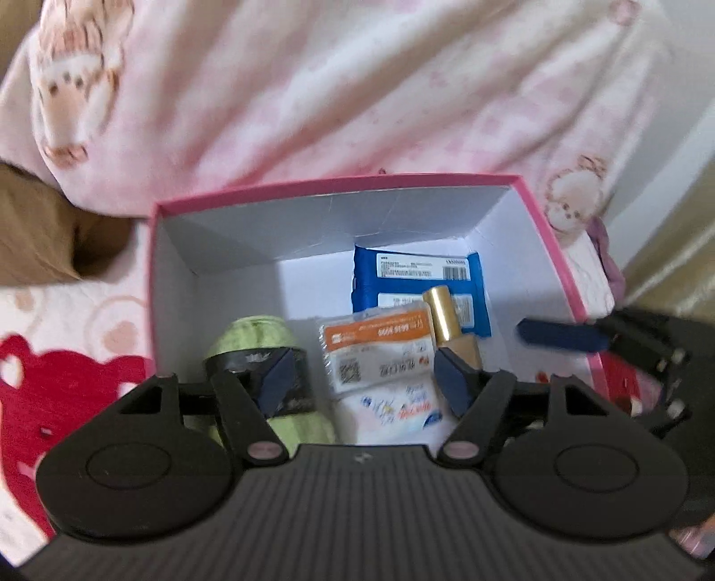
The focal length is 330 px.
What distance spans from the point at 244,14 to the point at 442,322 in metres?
0.268

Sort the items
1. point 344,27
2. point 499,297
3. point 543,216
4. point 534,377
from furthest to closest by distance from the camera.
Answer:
point 499,297 → point 534,377 → point 543,216 → point 344,27

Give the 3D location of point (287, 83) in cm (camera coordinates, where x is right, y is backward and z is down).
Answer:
(-5.0, -19.5, -13.2)

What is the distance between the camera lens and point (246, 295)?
269mm

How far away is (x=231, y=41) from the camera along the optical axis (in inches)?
6.28

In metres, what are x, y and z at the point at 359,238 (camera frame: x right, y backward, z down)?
(-0.002, -0.286, -0.034)

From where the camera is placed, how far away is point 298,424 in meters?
0.178

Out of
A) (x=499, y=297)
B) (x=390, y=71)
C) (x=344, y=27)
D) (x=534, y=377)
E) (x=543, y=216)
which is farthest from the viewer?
(x=499, y=297)

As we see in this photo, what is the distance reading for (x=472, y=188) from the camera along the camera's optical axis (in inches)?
9.93

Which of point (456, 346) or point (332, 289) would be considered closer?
point (456, 346)

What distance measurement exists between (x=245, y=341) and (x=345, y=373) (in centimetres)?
7.7

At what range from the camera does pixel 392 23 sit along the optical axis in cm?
17.4

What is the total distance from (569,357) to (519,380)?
0.227 ft

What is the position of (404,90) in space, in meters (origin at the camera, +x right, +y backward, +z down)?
(0.031, -0.216, -0.138)

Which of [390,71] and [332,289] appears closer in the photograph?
[390,71]

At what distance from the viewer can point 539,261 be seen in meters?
0.247

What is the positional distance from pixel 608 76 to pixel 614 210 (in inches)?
26.91

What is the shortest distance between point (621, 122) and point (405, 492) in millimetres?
373

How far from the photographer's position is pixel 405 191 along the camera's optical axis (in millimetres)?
238

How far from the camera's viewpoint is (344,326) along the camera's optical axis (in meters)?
0.235

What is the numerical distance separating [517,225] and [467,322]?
96 mm

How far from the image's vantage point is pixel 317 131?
0.228 metres
